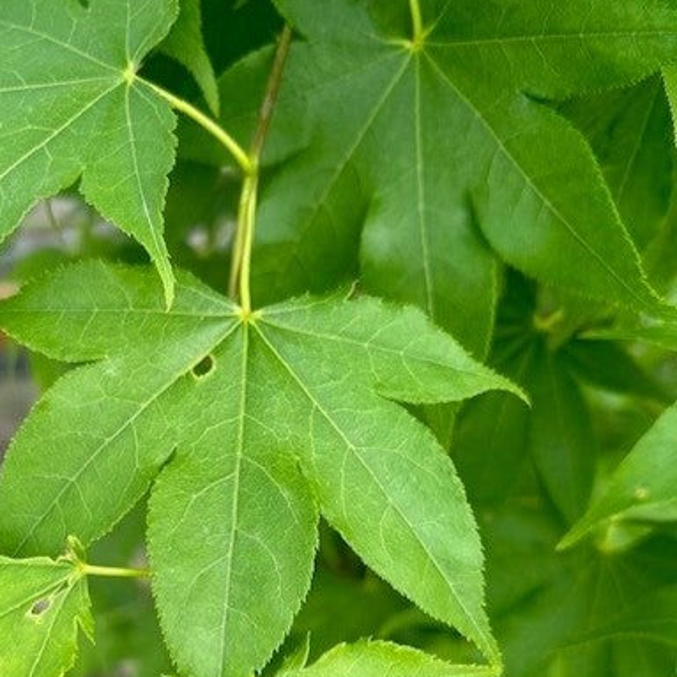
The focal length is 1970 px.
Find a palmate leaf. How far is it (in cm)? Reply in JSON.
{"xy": [243, 455], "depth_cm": 32.1}
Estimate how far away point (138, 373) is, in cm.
32.9
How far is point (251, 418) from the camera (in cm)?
32.5
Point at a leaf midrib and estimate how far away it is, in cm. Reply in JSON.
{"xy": [386, 495], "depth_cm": 31.4}
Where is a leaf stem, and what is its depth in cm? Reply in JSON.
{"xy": [251, 182], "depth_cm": 35.0}
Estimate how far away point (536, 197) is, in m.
0.332
